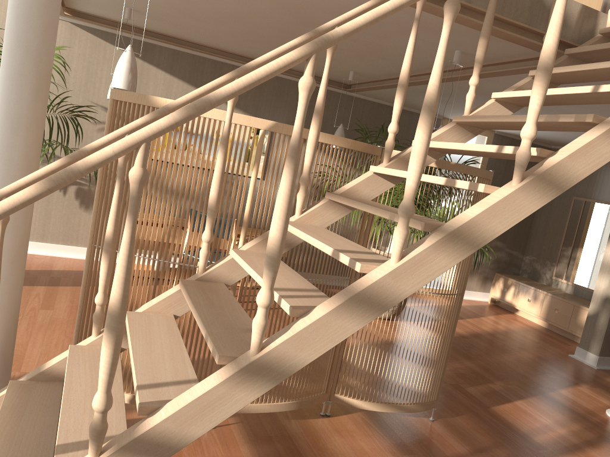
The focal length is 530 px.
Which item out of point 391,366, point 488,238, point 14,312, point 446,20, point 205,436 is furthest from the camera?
point 391,366

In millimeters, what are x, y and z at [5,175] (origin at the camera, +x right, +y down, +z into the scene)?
(-1316, -234, 2318)

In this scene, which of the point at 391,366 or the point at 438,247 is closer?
the point at 438,247

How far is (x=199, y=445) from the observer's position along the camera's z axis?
263 centimetres

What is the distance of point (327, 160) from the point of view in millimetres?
6472

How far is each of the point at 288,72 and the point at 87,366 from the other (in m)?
4.60

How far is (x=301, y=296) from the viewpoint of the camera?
6.10 feet

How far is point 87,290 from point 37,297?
6.13 feet

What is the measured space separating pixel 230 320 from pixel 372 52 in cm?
314

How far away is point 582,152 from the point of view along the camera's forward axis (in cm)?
191

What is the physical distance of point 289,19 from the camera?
3.89m

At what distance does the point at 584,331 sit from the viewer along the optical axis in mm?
5604

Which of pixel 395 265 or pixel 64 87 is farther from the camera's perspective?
pixel 64 87

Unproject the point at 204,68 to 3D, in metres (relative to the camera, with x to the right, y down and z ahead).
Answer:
(-1.09, -1.75, 5.75)

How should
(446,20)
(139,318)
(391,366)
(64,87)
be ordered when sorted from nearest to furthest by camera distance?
(446,20)
(139,318)
(391,366)
(64,87)

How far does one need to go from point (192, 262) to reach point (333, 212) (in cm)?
379

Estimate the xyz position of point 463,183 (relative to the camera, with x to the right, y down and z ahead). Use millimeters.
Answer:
(590, -168, 1971)

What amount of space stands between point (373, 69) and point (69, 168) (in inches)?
166

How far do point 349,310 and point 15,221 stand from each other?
163 cm

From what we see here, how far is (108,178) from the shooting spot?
260 cm

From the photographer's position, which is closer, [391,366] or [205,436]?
[205,436]

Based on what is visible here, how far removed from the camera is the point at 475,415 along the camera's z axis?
144 inches

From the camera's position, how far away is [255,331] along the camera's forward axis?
1597 millimetres
